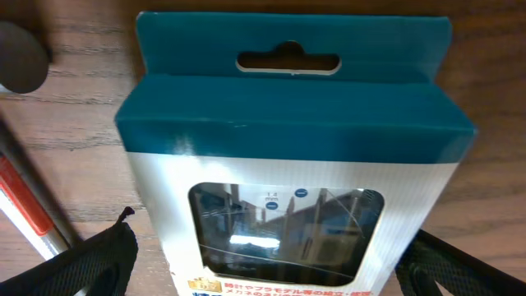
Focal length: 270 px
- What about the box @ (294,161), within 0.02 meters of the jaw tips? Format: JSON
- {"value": false}
